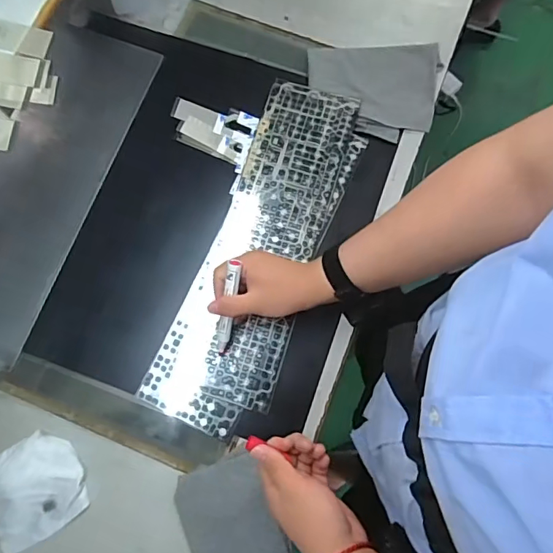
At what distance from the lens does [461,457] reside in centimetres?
31.4

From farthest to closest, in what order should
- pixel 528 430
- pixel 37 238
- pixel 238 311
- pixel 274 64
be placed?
pixel 274 64
pixel 37 238
pixel 238 311
pixel 528 430

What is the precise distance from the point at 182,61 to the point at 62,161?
23.3 cm

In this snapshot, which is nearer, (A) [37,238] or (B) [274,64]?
(A) [37,238]

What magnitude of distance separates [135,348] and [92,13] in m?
0.50

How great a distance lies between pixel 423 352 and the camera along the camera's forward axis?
1.451ft

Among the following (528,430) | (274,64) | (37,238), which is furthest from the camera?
(274,64)

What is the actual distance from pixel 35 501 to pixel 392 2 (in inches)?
33.34

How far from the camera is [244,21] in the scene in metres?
0.71

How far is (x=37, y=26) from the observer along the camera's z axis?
1.285 ft

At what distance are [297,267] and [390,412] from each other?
7.12 inches

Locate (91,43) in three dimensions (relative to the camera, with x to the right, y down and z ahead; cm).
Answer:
(-27.0, -34.0, 67.8)

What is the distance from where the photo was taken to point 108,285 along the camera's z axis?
0.61m

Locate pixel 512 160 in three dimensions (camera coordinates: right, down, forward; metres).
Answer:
(0.185, -0.092, 0.385)

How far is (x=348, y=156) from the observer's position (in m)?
0.66

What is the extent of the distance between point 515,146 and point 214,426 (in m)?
0.42

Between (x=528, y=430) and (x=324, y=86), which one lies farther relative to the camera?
(x=324, y=86)

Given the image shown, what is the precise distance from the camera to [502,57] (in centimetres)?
192.9

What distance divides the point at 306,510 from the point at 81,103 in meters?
0.58

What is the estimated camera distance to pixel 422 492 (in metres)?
0.39

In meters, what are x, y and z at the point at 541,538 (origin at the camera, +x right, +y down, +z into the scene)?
(0.149, 0.148, 0.280)

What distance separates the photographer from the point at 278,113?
66.2 cm

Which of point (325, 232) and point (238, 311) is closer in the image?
point (238, 311)
